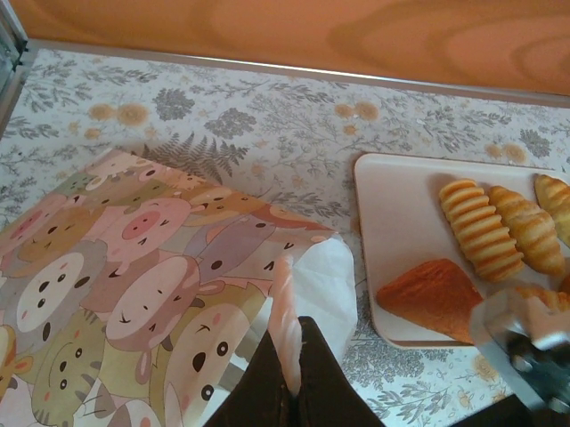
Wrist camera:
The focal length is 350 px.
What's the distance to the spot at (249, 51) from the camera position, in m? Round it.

0.58 m

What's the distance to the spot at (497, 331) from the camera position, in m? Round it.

0.15 m

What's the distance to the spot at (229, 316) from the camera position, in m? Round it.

0.15 m

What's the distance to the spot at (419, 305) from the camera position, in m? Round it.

0.39 m

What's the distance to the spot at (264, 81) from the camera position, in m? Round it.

0.56 m

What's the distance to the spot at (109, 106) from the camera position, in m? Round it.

0.48 m

